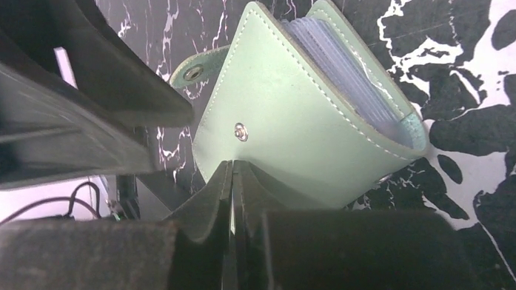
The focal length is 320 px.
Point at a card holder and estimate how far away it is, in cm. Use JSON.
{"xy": [309, 115], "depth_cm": 10.8}
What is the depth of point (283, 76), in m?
0.114
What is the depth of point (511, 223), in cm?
9.1
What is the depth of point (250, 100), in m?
0.131
